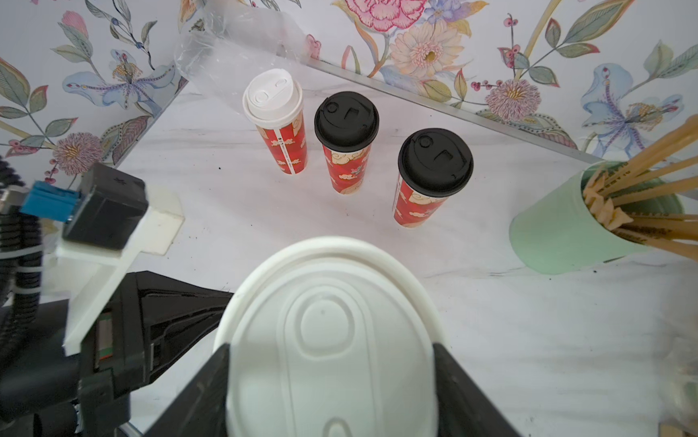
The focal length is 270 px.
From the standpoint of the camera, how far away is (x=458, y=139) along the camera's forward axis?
33.7cm

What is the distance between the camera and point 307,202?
1.659ft

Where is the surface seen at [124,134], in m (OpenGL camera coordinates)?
(-0.529, 0.184, -0.588)

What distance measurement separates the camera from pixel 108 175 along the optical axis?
0.12m

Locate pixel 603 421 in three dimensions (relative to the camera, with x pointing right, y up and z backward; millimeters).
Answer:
(337, -253, -399)

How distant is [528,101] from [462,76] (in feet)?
0.43

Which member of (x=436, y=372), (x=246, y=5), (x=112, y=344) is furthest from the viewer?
(x=246, y=5)

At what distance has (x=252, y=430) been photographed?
0.263ft

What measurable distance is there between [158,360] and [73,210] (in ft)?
0.33

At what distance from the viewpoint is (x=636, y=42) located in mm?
408

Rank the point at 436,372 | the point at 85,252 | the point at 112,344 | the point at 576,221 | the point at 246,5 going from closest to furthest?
the point at 436,372, the point at 85,252, the point at 112,344, the point at 576,221, the point at 246,5

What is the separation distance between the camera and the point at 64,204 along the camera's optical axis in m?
0.11

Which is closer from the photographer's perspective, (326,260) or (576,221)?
(326,260)

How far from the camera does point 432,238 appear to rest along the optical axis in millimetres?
484

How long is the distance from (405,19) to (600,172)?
389 millimetres

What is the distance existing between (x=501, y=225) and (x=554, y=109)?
0.24 m

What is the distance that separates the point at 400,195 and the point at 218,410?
348 mm

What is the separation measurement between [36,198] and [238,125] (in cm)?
50.5

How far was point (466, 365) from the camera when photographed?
0.42m

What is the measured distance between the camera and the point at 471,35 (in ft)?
1.58

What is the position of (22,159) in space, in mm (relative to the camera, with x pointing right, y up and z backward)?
(-597, 99, -443)

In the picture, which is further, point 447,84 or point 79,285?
point 447,84

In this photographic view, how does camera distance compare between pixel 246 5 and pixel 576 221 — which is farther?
pixel 246 5
